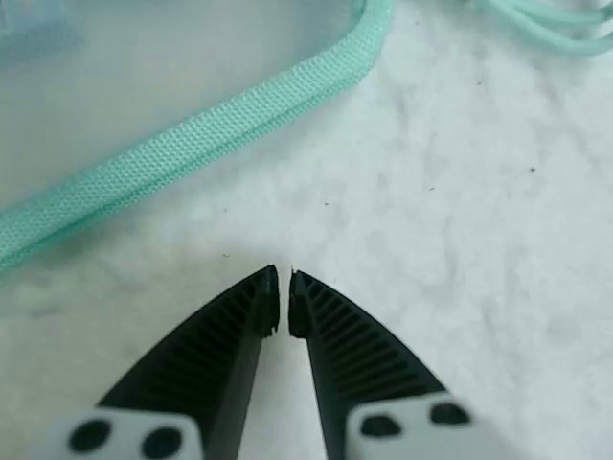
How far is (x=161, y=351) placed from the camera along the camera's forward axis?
9.7 cm

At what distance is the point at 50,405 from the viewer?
0.147 meters

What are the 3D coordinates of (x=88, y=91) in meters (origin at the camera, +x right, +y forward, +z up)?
(-0.083, 0.158, 0.051)

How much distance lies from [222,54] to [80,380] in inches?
4.89

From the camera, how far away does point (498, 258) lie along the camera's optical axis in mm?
155

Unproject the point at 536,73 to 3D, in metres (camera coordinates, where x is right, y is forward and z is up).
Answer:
(0.081, 0.159, 0.058)

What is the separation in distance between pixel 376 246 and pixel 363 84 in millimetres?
59

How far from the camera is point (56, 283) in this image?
152mm

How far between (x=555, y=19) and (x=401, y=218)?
0.293 ft

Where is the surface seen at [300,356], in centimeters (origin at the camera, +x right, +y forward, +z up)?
(-0.6, 14.7, -4.3)

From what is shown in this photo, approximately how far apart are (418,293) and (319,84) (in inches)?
3.13

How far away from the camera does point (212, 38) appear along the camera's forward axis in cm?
15.7

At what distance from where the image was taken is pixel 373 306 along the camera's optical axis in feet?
0.498

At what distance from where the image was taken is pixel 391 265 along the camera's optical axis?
0.153 meters

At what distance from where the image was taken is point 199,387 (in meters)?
0.087

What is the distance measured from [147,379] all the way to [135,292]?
0.069 metres

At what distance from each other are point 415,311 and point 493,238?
0.130 feet

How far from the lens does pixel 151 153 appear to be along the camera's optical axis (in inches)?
5.77
